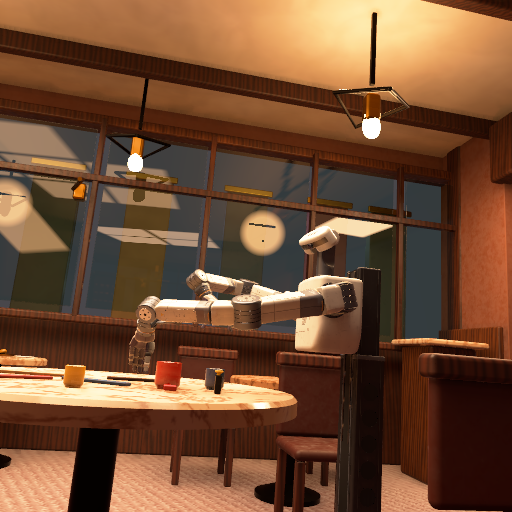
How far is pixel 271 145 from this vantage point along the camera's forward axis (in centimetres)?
469.1

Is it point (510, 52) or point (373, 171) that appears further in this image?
point (373, 171)

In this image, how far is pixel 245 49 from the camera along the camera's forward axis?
3697 millimetres

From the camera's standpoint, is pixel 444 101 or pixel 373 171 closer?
pixel 444 101

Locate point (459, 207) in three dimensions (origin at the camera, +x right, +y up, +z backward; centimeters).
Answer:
(204.3, 48.7, -484.3)

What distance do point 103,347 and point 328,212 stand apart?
93.99 inches

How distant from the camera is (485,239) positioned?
440.3cm

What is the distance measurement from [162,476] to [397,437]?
2.31m

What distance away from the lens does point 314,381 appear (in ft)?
9.51

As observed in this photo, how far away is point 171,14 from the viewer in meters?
3.38

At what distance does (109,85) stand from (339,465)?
3.82 metres

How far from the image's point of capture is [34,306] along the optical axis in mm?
4453

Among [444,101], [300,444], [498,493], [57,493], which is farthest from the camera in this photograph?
[444,101]

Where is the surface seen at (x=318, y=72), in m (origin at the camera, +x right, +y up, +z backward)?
(0.507, 1.489, -3.914)

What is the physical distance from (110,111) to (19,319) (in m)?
2.09

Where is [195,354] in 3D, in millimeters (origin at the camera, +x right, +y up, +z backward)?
(-476, -774, -3793)

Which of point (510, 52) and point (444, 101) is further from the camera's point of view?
point (444, 101)

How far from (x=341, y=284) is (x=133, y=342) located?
0.72 meters

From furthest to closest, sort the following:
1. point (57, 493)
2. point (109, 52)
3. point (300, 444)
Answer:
point (109, 52) → point (57, 493) → point (300, 444)

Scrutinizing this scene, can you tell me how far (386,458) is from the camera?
14.855ft

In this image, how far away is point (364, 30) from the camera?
11.100ft

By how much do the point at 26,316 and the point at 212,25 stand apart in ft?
8.77

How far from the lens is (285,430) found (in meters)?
2.81
